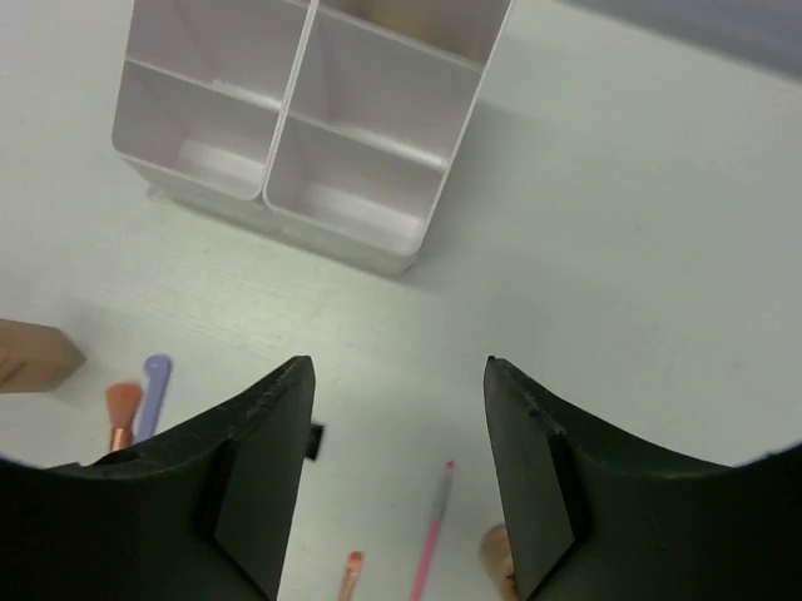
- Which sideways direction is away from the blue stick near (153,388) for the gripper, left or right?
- Right.
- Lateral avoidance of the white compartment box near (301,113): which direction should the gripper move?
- Right.
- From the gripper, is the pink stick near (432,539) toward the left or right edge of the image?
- Right.
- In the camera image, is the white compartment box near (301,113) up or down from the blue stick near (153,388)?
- Up.
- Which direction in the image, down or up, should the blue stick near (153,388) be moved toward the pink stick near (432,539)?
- Down.
